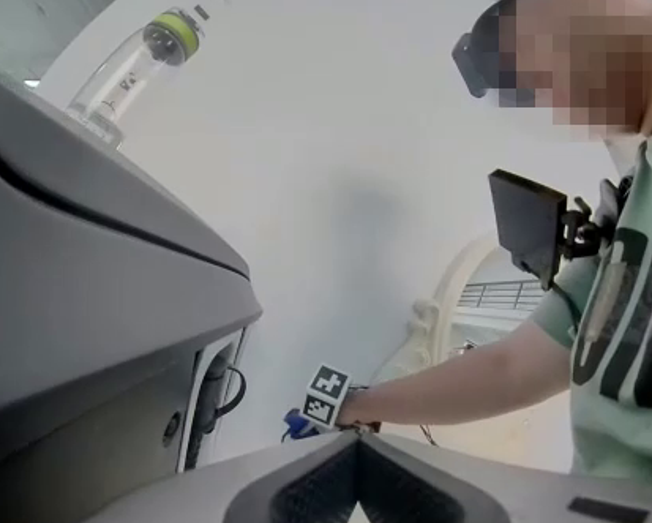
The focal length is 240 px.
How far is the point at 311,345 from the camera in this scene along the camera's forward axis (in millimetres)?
572

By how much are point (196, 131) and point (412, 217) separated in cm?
64.9

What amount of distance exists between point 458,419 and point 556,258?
26.0 centimetres

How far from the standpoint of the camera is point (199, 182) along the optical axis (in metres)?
0.615

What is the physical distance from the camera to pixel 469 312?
624mm

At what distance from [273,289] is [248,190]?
264mm

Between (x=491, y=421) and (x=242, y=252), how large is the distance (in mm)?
906

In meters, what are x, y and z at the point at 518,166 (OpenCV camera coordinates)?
(0.656, -0.372, 0.688)

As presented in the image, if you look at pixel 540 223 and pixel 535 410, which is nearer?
pixel 540 223

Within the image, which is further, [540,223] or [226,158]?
[226,158]

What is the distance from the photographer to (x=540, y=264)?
244 mm

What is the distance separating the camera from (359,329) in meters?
0.585

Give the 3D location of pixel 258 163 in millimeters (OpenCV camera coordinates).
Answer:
(-179, -260, 630)

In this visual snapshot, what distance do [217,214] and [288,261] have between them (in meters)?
0.222

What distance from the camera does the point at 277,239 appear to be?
1.982 ft

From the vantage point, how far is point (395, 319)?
59.4cm

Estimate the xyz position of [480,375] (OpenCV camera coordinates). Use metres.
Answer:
(0.204, 0.144, 0.250)

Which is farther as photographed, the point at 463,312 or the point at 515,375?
the point at 463,312

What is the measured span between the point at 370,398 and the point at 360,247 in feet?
1.248

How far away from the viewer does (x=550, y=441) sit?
1.769ft

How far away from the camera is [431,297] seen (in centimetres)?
60.5
